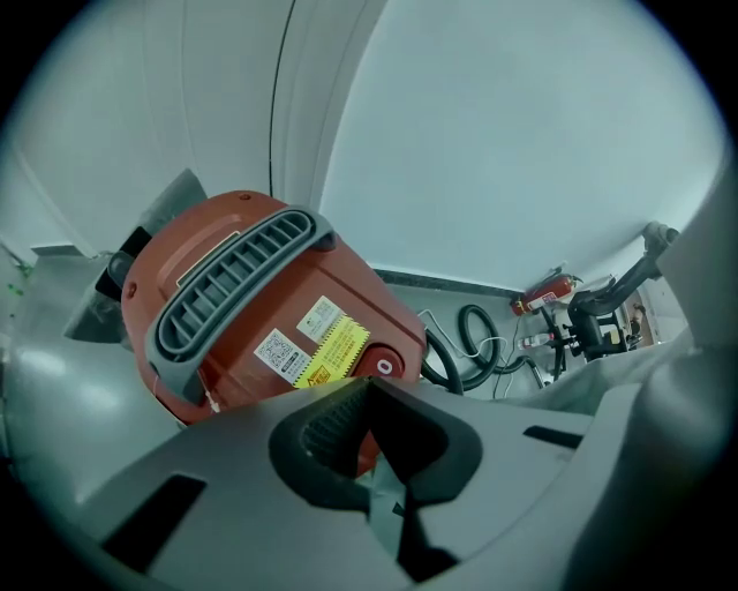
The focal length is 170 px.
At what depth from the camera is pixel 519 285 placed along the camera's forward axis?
0.845 meters

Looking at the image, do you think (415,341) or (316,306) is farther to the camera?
(415,341)

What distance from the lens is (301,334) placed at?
4.21 inches

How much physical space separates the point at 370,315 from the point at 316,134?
0.936 ft

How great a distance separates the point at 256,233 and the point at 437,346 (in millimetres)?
697

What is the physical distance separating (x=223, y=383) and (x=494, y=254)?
2.466ft

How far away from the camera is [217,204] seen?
11.0 centimetres

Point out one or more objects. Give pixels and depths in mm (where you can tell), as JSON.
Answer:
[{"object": "vacuum cleaner", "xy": [249, 303]}, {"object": "white round power switch", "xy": [384, 366], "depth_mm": 122}]

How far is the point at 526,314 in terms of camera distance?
101.0 cm

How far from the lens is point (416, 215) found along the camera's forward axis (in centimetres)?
39.4

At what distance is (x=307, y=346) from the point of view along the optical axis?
0.346 ft

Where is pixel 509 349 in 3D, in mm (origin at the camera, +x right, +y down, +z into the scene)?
(804, 326, 827)

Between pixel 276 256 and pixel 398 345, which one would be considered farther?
pixel 398 345

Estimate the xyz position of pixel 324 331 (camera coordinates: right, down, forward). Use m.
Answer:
(-0.031, 0.026, 0.114)

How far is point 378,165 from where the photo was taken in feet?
0.913

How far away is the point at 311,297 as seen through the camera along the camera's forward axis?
0.119 m

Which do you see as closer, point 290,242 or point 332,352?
point 290,242

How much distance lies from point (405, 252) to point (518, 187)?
35.4 cm
